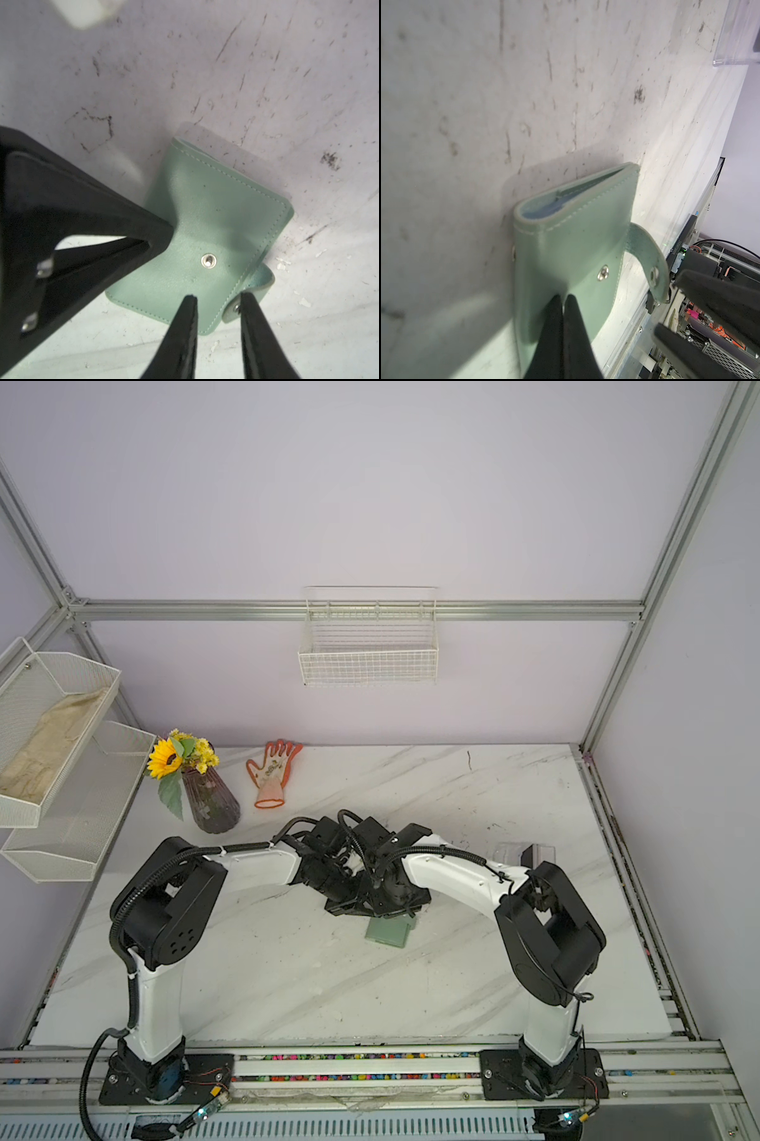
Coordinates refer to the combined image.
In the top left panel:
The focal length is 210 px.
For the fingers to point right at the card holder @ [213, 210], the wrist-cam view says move up.
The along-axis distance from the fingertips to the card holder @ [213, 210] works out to 4 cm.
